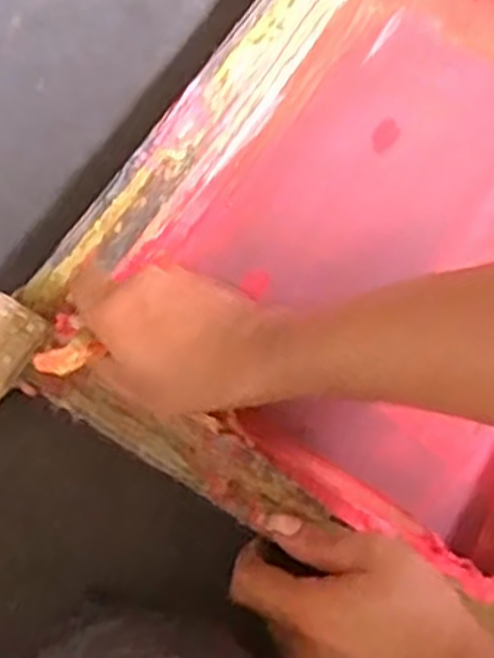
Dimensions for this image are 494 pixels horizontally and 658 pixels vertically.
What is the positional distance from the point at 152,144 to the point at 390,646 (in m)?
0.334

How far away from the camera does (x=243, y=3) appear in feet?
1.963

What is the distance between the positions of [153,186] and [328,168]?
0.120 metres

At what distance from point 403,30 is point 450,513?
0.340 m

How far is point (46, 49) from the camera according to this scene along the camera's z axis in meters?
0.635

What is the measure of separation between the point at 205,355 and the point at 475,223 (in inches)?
8.44

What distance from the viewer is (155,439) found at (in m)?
0.543

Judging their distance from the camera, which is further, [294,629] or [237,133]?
[237,133]

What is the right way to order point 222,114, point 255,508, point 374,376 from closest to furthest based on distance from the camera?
point 374,376 → point 255,508 → point 222,114

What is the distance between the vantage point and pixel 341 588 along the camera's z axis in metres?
0.478

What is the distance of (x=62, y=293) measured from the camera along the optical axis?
56.8 centimetres

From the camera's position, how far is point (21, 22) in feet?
2.100

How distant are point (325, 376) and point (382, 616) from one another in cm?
12.6

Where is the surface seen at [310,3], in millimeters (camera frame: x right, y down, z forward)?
(44, -236, 596)

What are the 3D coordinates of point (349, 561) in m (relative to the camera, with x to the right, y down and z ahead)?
(0.056, 0.120, 0.486)

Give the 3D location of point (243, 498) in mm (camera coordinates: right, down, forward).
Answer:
(0, 93, 525)

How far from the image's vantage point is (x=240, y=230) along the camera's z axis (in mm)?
593

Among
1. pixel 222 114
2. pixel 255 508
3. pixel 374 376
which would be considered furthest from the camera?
pixel 222 114

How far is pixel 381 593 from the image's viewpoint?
47.6 centimetres

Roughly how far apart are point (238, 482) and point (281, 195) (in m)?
0.190

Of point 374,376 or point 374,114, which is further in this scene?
point 374,114

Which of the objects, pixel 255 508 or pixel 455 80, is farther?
pixel 455 80

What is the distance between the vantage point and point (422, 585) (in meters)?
0.479
